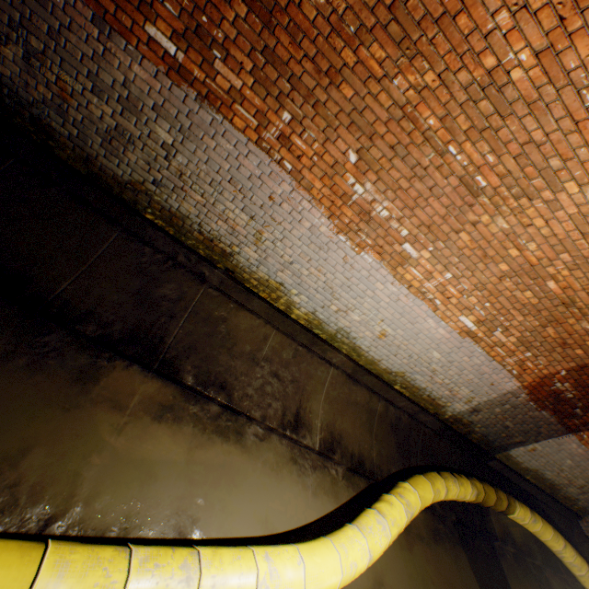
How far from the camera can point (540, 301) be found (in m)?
3.93

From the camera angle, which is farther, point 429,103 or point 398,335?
point 398,335

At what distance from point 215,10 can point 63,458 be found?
13.2ft

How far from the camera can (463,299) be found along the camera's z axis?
417 centimetres

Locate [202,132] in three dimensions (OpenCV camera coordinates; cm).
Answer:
(-99, -175, 317)

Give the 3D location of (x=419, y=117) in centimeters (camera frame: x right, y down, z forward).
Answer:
(115, -163, 272)

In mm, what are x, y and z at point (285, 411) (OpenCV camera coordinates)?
(-125, 1678, 4211)

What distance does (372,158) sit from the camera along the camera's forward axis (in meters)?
3.12

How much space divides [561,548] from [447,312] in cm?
685

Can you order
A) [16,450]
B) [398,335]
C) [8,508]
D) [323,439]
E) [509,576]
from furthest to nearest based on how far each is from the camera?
[509,576] > [398,335] > [323,439] > [16,450] > [8,508]

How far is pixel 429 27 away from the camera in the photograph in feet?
7.16

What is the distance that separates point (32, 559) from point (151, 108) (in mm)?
3705

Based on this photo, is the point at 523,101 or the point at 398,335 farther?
the point at 398,335

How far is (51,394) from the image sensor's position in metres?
2.69

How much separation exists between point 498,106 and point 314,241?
2186 millimetres

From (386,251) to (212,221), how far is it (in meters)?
2.30

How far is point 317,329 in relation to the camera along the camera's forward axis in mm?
4809

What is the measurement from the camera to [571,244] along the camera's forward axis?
314 centimetres

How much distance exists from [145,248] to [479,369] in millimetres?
5580

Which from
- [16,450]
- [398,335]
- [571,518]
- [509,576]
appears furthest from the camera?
[571,518]

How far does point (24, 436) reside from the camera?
241 cm

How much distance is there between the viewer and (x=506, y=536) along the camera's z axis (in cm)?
621

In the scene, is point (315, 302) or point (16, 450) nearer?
point (16, 450)
